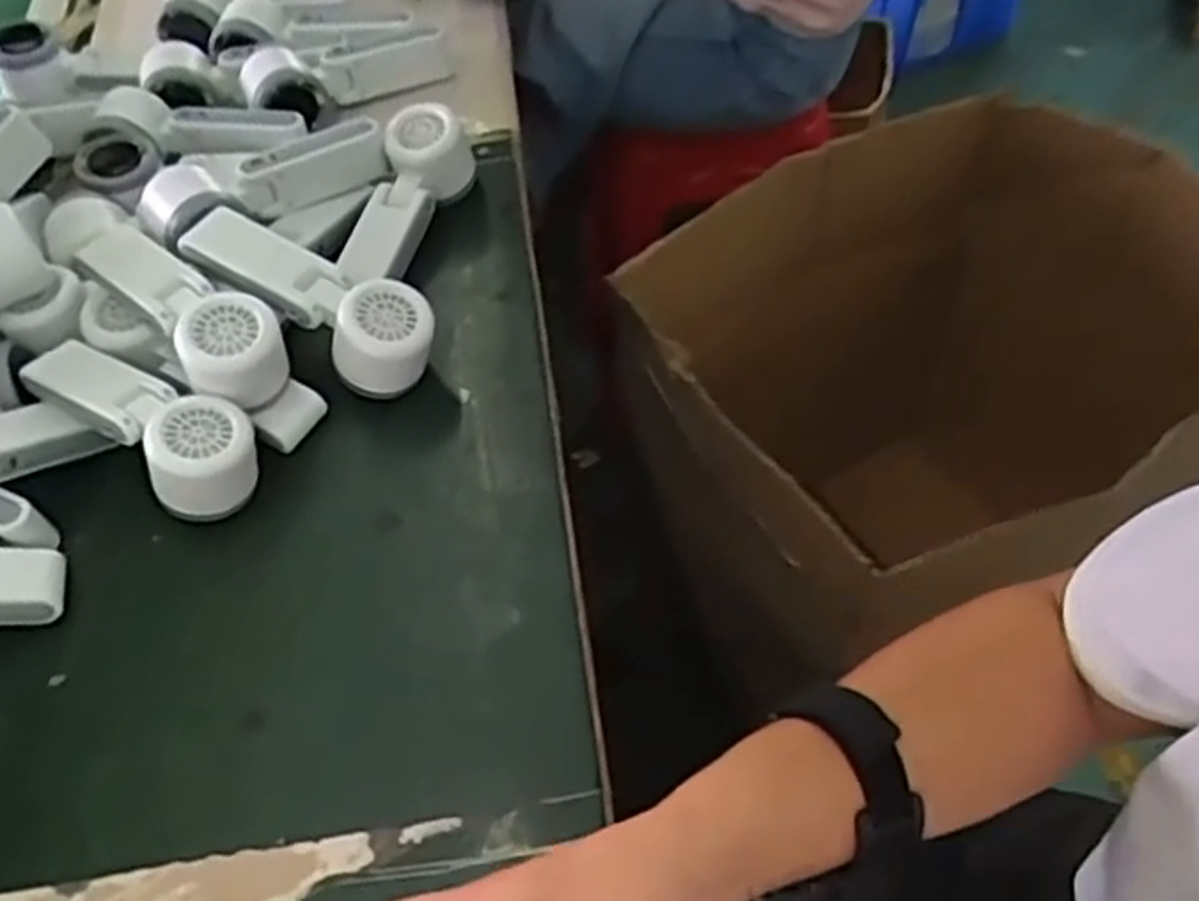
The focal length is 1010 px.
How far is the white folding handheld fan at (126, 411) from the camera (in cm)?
61.3
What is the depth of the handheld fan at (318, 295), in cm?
63.3
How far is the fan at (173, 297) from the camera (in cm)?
62.3
